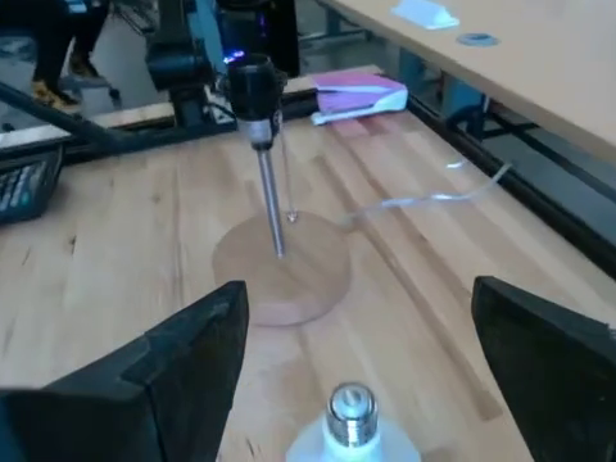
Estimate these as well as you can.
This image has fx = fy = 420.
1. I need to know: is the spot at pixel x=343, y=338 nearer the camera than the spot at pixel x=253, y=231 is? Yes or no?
yes
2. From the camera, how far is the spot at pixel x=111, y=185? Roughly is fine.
634 millimeters
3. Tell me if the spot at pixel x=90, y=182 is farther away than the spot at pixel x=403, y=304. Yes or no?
yes
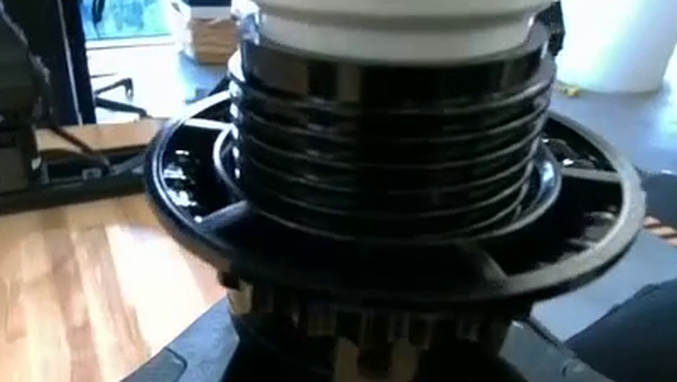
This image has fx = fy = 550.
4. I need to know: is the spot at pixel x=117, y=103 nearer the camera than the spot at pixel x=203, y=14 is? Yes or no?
yes
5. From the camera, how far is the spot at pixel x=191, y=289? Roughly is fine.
433 millimeters
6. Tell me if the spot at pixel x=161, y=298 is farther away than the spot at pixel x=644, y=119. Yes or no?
no
